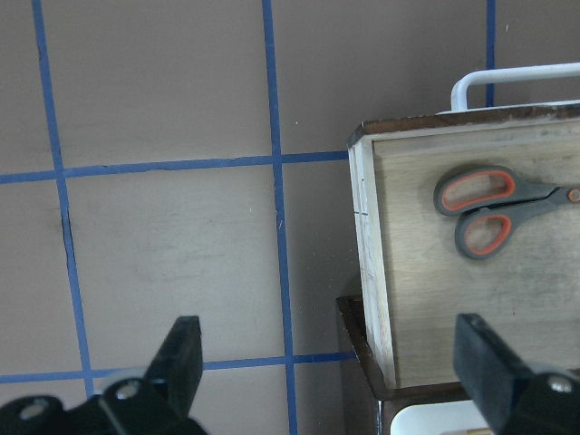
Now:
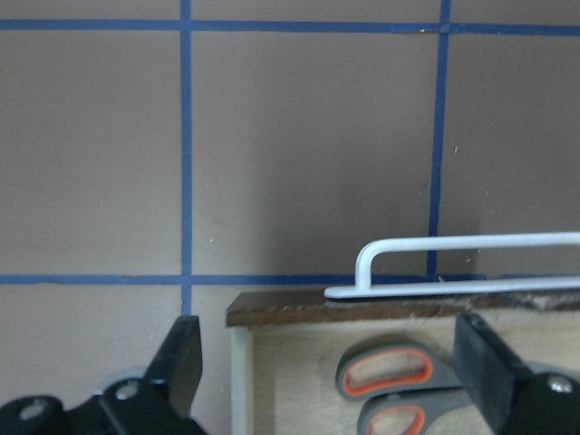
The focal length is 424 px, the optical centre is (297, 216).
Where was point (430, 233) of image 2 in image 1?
[486, 102]
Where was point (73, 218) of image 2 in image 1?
[175, 111]
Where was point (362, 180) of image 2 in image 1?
[426, 58]
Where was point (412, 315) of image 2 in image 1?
[511, 117]
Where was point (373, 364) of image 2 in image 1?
[463, 188]
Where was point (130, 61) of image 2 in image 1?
out of view
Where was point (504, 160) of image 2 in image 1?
[548, 31]
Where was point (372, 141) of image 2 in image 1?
[433, 22]
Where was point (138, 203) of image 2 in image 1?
[231, 93]
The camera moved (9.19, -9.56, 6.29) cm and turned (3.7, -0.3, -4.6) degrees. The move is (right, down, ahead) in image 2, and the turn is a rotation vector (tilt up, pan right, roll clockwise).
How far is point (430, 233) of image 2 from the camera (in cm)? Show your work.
Match in image 1: (486, 102)
Lens distortion: small
Without the rotation = (486, 102) rotated by (-3.7, 0.3, 4.6) degrees = (493, 146)
Disparity in y = 146 - 233 = -87 px
Pixels from centre = 146 - 216 = -70 px
Depth = (focal length · move down - pixels from centre · move ahead) / disparity = (424 · (-9.56) - (-70) · 6.29) / (-87) = (-4053.44 - (-440.3)) / (-87) = -3613.14 / (-87) = 41.5 cm
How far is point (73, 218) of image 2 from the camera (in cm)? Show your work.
Match in image 1: (175, 111)
Lens distortion: small
Without the rotation = (175, 111) rotated by (-3.7, 0.3, 4.6) degrees = (187, 131)
Disparity in x = 187 - 73 = 114 px
Pixels from centre = 187 - 297 = -110 px
Depth = (focal length · move right - pixels from centre · move ahead) / disparity = (424 · 9.19 - (-110) · 6.29) / 114 = (3896.56 - (-691.9)) / 114 = 4588.46 / 114 = 40.2 cm
